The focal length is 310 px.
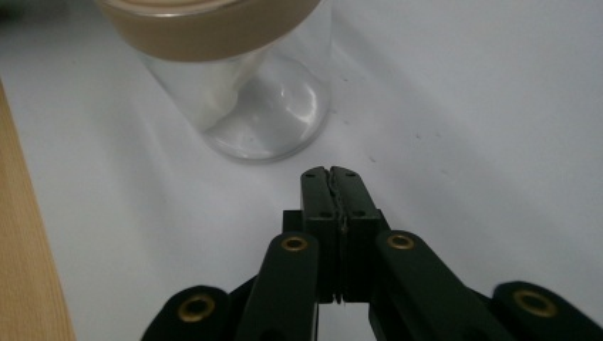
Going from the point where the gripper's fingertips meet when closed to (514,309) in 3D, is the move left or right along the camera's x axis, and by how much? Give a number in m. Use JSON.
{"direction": "right", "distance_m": 0.027}

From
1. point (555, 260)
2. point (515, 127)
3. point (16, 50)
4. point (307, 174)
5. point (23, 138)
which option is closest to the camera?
point (307, 174)

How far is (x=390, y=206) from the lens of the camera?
0.488 ft

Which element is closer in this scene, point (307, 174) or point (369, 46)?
point (307, 174)

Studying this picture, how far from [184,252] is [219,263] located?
0.02m

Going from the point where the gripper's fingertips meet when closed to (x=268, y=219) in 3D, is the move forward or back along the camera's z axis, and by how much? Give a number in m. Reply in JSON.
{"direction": "forward", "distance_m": 0.038}

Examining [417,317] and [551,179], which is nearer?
[417,317]

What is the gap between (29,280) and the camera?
150 millimetres

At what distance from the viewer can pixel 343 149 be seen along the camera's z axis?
16.2 centimetres

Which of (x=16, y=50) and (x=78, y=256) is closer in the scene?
(x=78, y=256)

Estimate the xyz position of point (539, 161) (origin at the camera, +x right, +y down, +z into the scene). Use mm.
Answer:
(118, -4, 151)

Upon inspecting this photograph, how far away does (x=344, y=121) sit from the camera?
0.17m

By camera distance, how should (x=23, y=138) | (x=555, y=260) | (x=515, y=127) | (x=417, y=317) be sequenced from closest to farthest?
(x=417, y=317)
(x=555, y=260)
(x=515, y=127)
(x=23, y=138)

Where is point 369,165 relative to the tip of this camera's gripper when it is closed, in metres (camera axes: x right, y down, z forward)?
(0.026, -0.009, 0.045)

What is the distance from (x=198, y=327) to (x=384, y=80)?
0.16 meters

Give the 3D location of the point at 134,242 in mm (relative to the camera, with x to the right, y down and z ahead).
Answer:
(-82, 36, 151)

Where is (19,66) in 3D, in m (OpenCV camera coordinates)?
(-0.188, -0.070, 0.205)

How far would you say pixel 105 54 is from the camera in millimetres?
203

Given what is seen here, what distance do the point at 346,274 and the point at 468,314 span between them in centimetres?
3.2

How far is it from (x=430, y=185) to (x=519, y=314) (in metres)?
0.10

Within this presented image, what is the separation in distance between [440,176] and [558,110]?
76 millimetres

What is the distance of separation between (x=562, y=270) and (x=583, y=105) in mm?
90

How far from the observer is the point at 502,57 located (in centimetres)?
17.7

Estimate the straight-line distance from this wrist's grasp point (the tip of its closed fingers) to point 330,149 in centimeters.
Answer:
5.4

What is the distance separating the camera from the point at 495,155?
15.4cm

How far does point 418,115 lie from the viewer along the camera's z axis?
16.7 cm

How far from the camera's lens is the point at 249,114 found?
0.17 meters
